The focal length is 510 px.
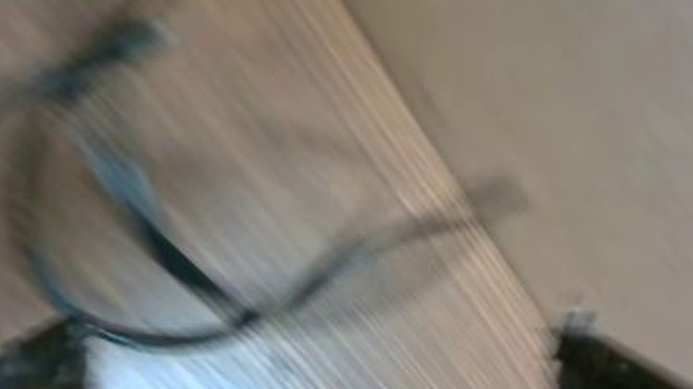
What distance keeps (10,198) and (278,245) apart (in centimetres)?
11.5

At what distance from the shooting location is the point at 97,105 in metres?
0.208

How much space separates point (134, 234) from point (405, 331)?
15.8cm

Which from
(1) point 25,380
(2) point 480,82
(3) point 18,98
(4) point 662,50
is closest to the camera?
(1) point 25,380

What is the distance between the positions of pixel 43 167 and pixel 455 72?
0.208 meters

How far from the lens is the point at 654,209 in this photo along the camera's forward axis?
265 millimetres

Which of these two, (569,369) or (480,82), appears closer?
(569,369)

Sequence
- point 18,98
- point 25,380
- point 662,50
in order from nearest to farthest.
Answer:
point 25,380, point 18,98, point 662,50

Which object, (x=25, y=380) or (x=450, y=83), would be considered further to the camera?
(x=450, y=83)

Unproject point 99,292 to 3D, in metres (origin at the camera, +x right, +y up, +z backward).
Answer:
(-0.098, -0.039, -0.200)

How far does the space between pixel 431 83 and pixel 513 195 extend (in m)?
0.085

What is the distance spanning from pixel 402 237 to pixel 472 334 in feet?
0.264

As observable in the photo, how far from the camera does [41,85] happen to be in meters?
0.196

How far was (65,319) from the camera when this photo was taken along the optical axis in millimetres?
191

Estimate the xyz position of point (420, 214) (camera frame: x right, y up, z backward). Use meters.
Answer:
(0.045, -0.011, -0.311)

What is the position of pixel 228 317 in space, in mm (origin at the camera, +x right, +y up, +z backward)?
(-53, -55, -230)

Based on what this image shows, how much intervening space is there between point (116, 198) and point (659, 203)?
0.849ft

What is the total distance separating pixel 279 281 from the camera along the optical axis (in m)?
0.248

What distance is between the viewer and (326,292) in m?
0.264

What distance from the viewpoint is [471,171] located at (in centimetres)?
32.1

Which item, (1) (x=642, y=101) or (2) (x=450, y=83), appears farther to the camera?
(2) (x=450, y=83)

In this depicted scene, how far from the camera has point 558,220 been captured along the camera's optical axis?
0.997 ft

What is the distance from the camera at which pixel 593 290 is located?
32.4cm
